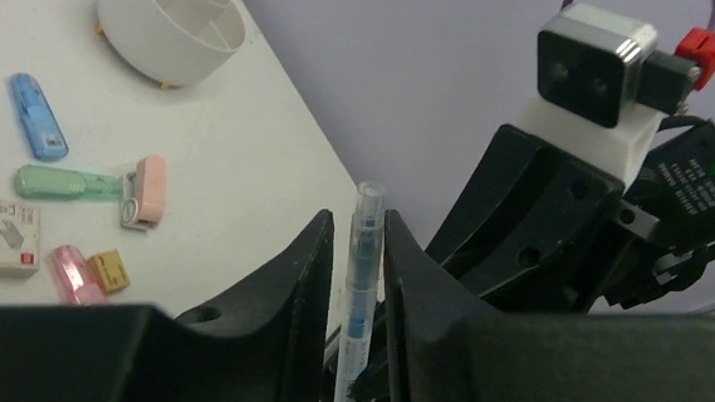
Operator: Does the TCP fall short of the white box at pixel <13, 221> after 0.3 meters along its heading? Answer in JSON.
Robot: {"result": false}
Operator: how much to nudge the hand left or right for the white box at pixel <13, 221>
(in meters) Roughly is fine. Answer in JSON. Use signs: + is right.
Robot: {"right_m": -0.26}
